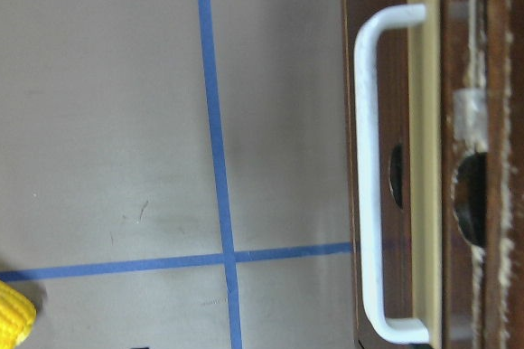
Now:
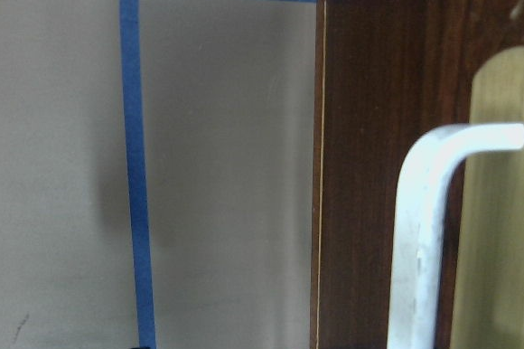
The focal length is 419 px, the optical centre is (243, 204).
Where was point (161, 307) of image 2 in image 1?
[234, 200]
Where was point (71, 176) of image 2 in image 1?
[172, 105]
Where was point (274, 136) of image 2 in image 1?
[313, 69]
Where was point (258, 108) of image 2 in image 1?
[300, 48]
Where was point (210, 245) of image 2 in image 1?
[267, 154]
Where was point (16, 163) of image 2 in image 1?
[138, 97]
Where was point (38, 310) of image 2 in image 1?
[153, 198]
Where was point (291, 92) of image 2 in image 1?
[325, 34]
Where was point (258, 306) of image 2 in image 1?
[307, 202]
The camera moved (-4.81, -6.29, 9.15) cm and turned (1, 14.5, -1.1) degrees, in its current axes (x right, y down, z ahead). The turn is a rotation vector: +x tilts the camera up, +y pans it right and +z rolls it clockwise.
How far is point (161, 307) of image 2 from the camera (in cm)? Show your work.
Match in image 1: (234, 200)
Lens distortion: small
Corrected for the turn = (234, 200) rotated by (-1, -14.5, 1.1) degrees = (125, 206)
Parallax in y = 206 - 307 = -101 px
Pixels from centre = 206 - 204 = 2 px
Depth = (focal length * move down - pixels from centre * move ahead) / parallax = (419 * (-6.29) - 2 * 9.15) / (-101) = (-2635.51 - 18.3) / (-101) = -2653.81 / (-101) = 26.3 cm
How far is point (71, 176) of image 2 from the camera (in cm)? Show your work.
Match in image 1: (172, 105)
Lens distortion: small
Corrected for the turn = (172, 105) rotated by (-1, -14.5, 1.1) degrees = (58, 103)
Parallax in y = 103 - 176 = -73 px
Pixels from centre = 103 - 204 = -101 px
Depth = (focal length * move down - pixels from centre * move ahead) / parallax = (419 * (-6.29) - (-101) * 9.15) / (-73) = (-2635.51 - (-924.15)) / (-73) = -1711.36 / (-73) = 23.4 cm
